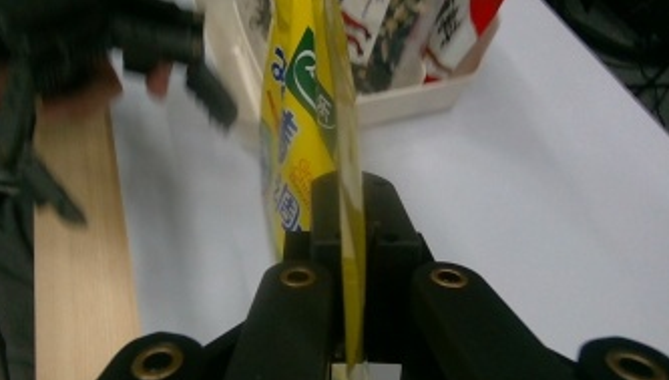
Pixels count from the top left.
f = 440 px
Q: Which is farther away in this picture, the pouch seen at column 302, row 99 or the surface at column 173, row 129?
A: The surface at column 173, row 129
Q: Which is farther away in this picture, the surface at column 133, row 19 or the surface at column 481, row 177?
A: The surface at column 481, row 177
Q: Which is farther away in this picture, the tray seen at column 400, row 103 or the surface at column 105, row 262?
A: The tray seen at column 400, row 103
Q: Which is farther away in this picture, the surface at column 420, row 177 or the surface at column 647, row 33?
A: The surface at column 647, row 33
